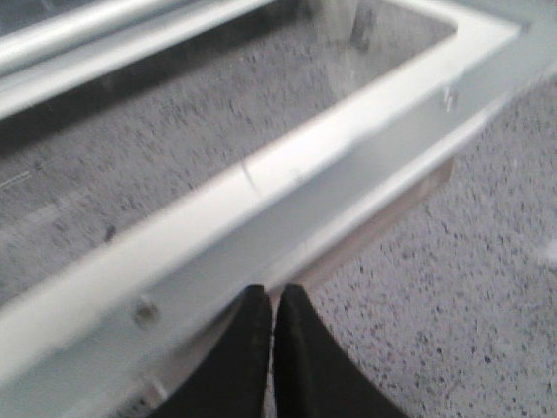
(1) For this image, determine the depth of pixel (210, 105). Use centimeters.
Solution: Its depth is about 26.0 centimeters.
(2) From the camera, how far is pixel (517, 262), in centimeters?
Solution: Its depth is about 25.2 centimeters.
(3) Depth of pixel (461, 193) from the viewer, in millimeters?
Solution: Maybe 266 millimeters.
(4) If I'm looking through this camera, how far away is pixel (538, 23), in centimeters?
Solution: I'd estimate 19.9 centimeters.
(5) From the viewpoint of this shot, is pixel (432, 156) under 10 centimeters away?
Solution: Nope
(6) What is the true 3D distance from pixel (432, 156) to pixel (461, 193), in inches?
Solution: Around 5.0 inches, point to point.
